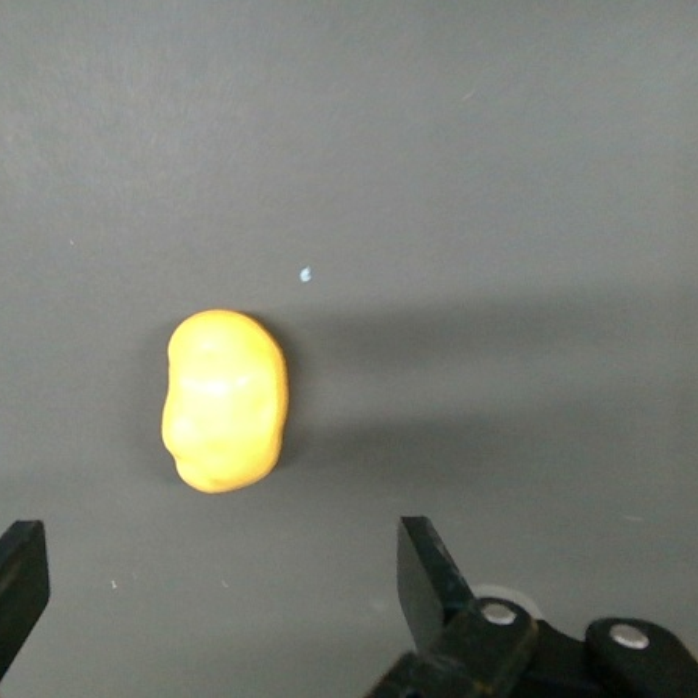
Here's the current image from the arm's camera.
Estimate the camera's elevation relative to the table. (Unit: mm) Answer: 326
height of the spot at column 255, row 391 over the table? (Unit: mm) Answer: 44
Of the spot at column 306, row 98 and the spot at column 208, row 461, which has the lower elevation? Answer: spot at column 306, row 98
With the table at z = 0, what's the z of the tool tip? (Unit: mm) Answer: 177
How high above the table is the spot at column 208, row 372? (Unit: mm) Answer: 45
